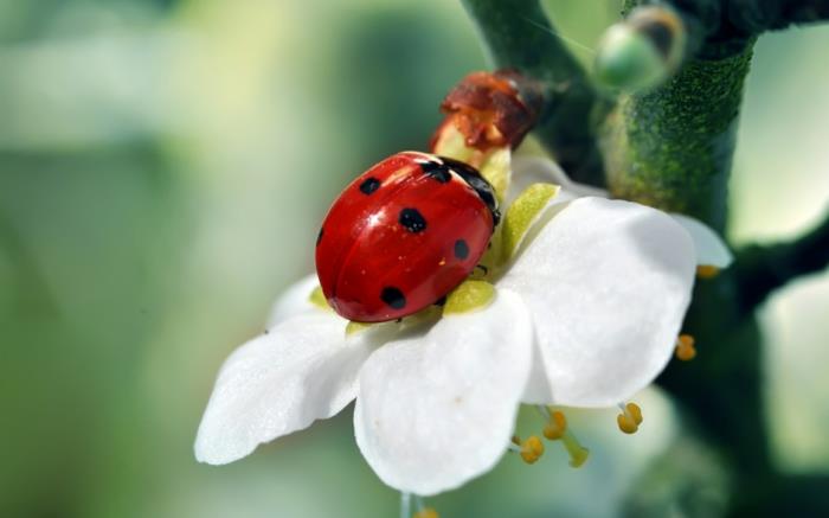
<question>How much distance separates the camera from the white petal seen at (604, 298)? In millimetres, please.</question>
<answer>55 mm</answer>
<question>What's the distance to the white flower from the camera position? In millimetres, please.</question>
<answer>54 mm</answer>
